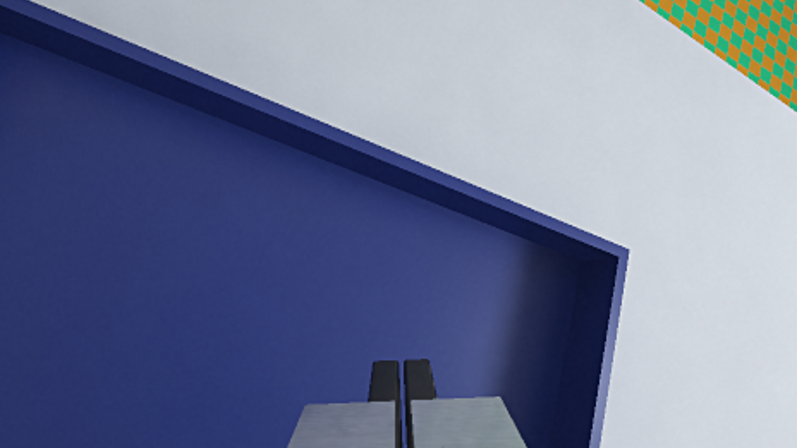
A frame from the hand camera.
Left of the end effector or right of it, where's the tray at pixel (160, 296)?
left

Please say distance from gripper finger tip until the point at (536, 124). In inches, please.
about 8.8 inches

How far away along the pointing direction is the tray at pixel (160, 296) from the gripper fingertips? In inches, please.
about 3.7 inches

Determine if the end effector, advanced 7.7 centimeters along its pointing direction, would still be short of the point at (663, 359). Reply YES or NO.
YES

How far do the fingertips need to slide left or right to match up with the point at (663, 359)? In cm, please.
right by 15.4 centimeters

